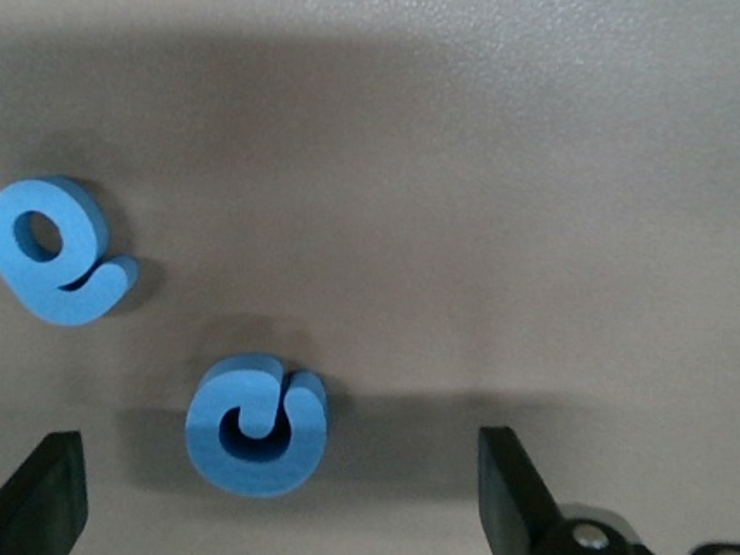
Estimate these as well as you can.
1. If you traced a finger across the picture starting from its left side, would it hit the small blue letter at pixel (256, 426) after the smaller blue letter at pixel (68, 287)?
yes
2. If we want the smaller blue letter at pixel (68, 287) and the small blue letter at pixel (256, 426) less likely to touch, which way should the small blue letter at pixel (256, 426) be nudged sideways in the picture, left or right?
right
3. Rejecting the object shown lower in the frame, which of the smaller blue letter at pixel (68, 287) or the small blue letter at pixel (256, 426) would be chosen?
the smaller blue letter
